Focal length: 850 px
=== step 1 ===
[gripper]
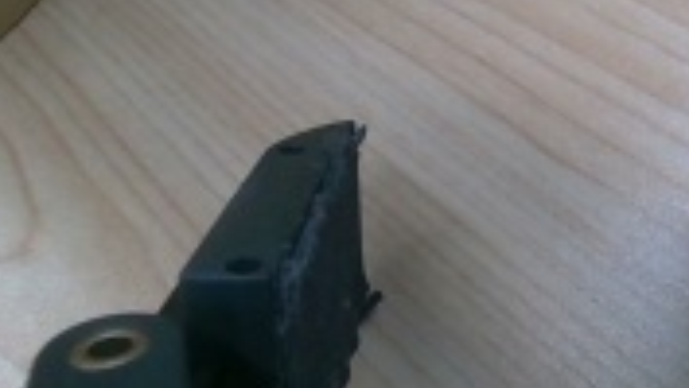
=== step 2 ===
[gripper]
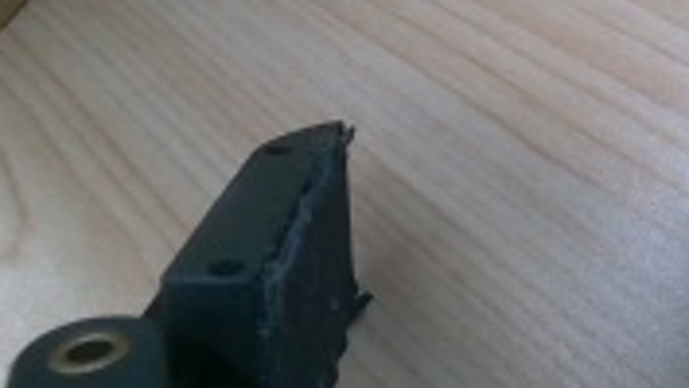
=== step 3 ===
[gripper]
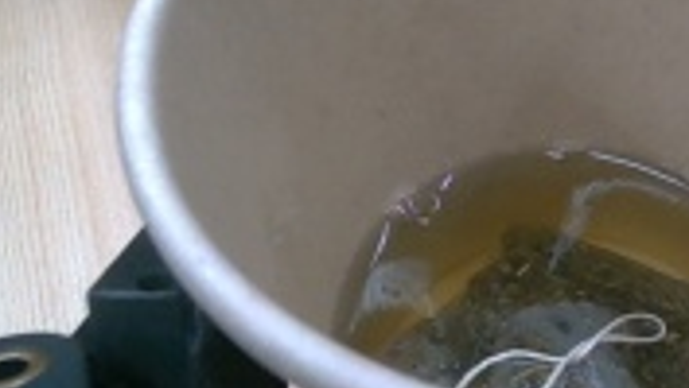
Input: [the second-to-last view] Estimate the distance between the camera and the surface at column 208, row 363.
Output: 68 millimeters
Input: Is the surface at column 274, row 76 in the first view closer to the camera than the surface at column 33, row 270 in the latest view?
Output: Yes
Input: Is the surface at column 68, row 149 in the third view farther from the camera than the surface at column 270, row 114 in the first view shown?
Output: Yes
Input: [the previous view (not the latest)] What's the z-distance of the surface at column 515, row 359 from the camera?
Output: 104 millimeters
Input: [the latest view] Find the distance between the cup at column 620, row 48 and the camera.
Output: 114 millimeters
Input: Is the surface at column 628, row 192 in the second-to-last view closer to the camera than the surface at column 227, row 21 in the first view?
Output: Yes
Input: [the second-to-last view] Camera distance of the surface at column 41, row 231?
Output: 122 millimeters
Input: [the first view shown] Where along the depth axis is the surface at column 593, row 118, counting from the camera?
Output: 118 millimeters
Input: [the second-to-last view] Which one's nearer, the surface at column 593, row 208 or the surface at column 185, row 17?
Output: The surface at column 593, row 208
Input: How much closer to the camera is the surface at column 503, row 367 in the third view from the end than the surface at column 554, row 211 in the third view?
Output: 25 millimeters
